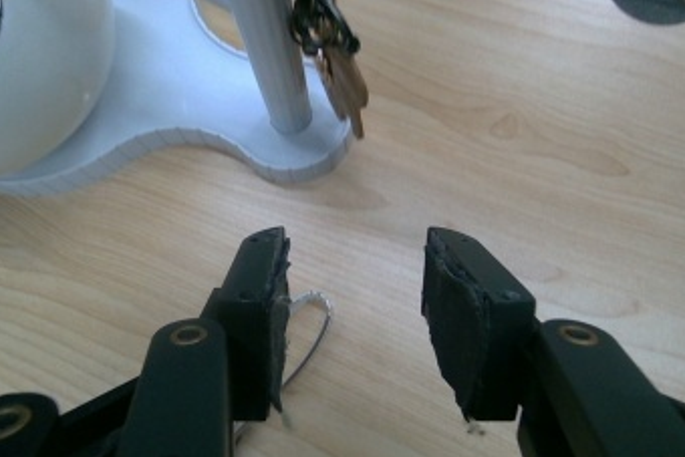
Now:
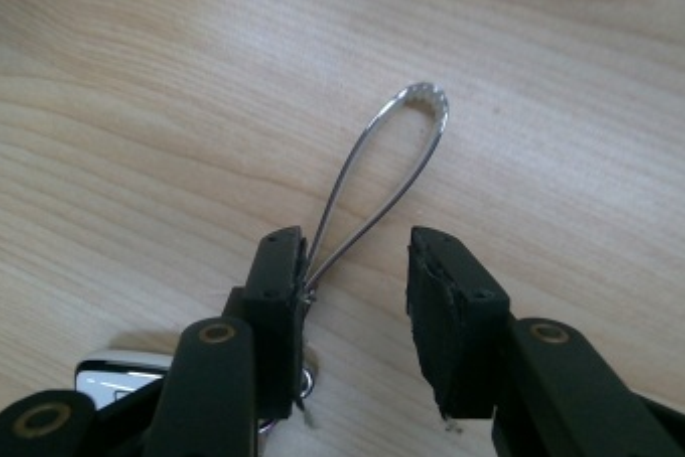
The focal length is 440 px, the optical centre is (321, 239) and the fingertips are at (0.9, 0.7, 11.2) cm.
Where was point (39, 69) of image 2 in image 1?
[44, 267]
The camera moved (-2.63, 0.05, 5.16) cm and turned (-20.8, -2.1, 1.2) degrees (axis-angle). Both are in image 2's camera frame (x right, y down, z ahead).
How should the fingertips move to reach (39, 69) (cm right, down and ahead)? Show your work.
Same point in image 1: (44, 267)
Lens distortion: too large to triangulate
Estimated depth ≈ 15.5 cm
Right of the camera ≈ -10.1 cm
Down from the camera ≈ -6.1 cm
From the fingertips = (right, down, depth) − fingertips = (-10.1, -6.1, 15.5) − (0.9, 0.7, 11.2) = (-11.0, -6.8, 4.3) cm
If I closed now, would that point be between the fingertips? no
